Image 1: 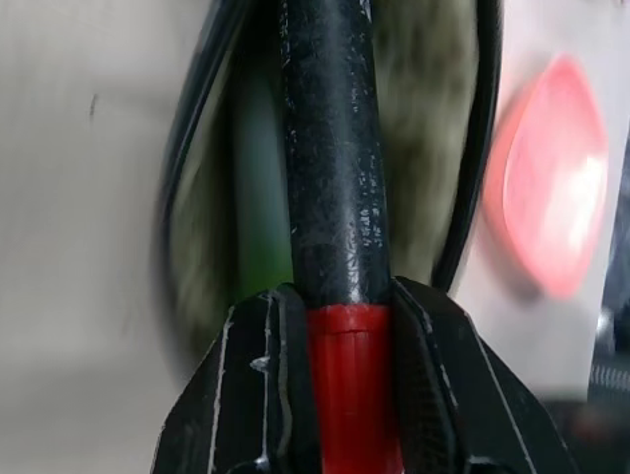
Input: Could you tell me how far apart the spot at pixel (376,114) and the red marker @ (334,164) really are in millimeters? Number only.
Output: 16
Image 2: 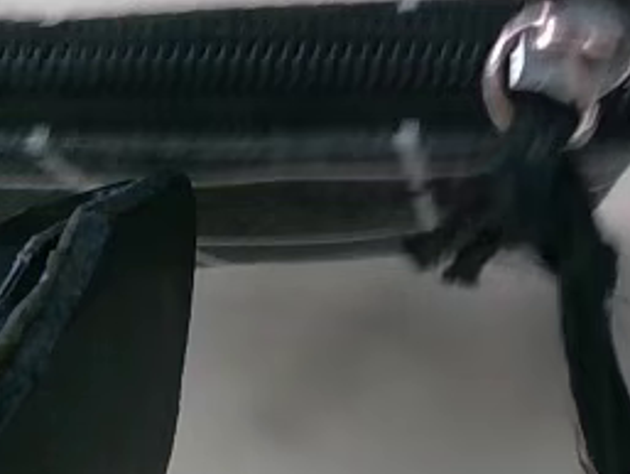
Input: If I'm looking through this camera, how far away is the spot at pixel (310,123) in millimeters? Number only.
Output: 91
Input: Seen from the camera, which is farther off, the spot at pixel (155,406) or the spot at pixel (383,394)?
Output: spot at pixel (383,394)
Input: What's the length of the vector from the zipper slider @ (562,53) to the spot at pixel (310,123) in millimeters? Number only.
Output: 24
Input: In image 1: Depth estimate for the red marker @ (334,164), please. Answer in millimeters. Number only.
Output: 99
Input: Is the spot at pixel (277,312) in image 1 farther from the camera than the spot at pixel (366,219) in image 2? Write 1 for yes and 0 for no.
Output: 0
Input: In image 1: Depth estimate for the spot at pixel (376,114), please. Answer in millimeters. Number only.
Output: 108
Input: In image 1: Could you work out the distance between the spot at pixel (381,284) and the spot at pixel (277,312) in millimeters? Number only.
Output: 22
